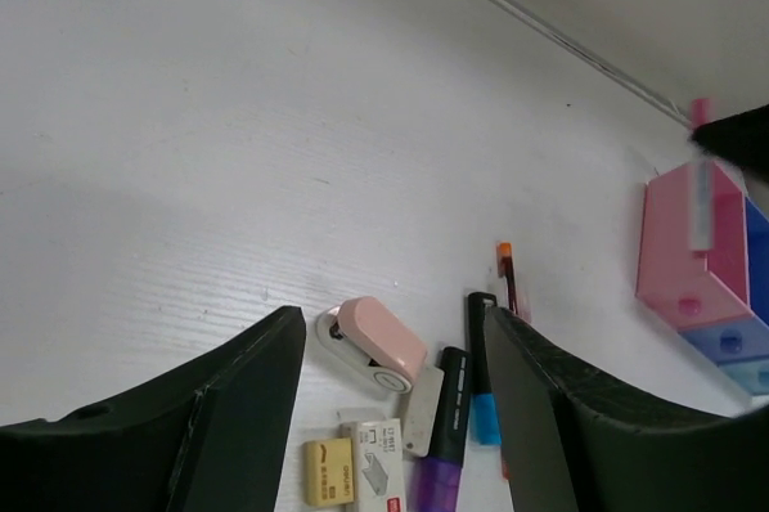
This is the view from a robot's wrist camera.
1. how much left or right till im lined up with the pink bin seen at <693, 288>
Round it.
Right: 27 centimetres.
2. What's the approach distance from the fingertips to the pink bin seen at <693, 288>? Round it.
19 centimetres.
